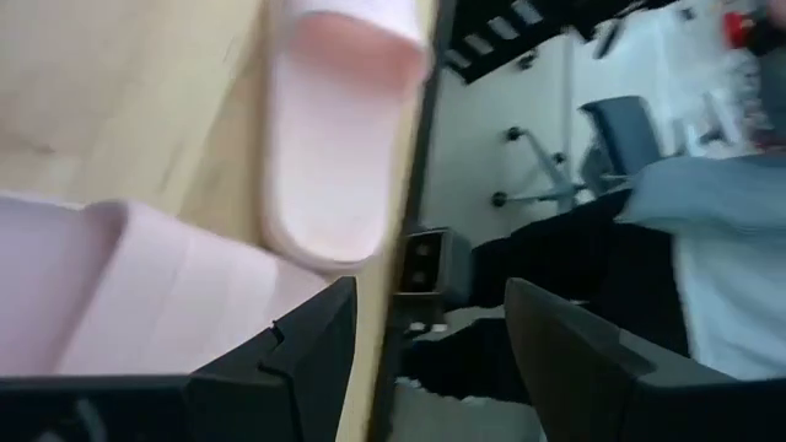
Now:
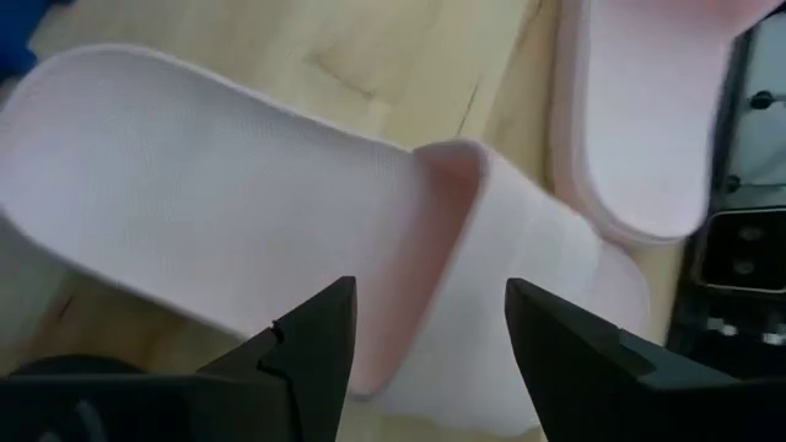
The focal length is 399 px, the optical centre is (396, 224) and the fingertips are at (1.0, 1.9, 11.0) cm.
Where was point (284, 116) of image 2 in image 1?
out of view
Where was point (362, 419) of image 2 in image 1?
out of view
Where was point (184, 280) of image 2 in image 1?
out of view
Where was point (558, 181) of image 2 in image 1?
[263, 220]
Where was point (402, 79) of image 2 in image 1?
[93, 135]
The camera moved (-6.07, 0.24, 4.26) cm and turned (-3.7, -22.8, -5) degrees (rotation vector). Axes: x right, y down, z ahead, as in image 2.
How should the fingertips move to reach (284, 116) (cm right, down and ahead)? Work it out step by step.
In image 1: out of view, so can't triangulate
Depth by eye ≈ 14.7 cm
Right of the camera = (x − centre x) × depth / focal length = (284 − 396) × 14.7 / 399 = -4.1 cm
Down from the camera = (y − centre y) × depth / focal length = (116 − 224) × 14.7 / 399 = -4.0 cm
From the fingertips = (right, down, depth) − fingertips = (-4.1, -4.0, 14.7) − (1.0, 1.9, 11.0) = (-5.1, -5.9, 3.7) cm
Is that point where the fingertips would close? no
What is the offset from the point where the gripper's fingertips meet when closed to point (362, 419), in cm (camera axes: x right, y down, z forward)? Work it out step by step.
In image 1: out of view, so can't triangulate
Depth by eye ≈ 16.5 cm
Right of the camera = (x − centre x) × depth / focal length = (362 − 396) × 16.5 / 399 = -1.4 cm
Down from the camera = (y − centre y) × depth / focal length = (419 − 224) × 16.5 / 399 = 8.1 cm
From the fingertips = (right, down, depth) − fingertips = (-1.4, 8.1, 16.5) − (1.0, 1.9, 11.0) = (-2.4, 6.2, 5.5) cm
Is that point where the fingertips would close? no
